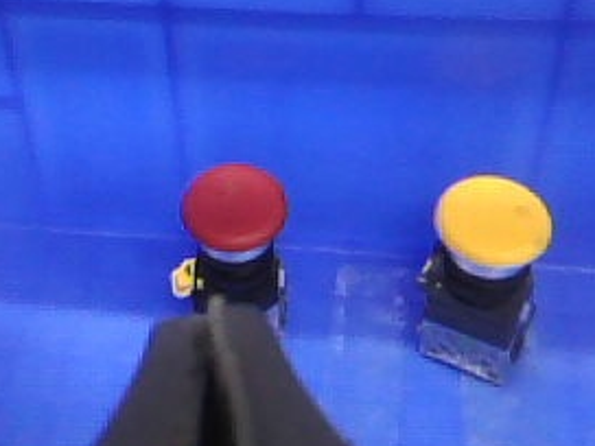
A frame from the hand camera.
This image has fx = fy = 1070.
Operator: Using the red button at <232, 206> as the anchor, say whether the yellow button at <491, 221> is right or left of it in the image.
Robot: Right.
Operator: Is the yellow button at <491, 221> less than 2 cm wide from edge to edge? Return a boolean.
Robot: False
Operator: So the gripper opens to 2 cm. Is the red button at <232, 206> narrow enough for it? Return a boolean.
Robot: False
